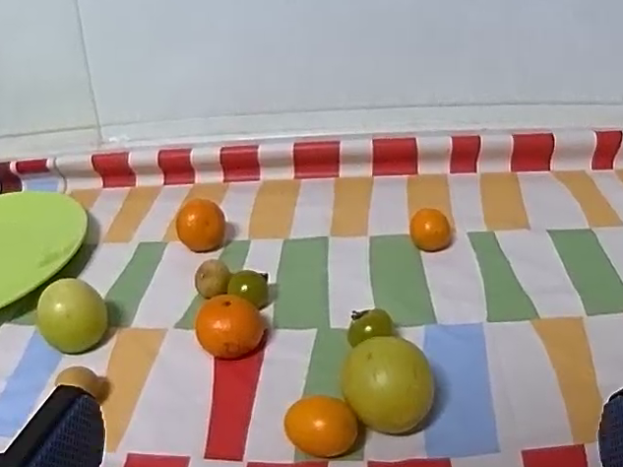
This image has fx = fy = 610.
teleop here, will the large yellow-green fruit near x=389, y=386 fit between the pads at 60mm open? yep
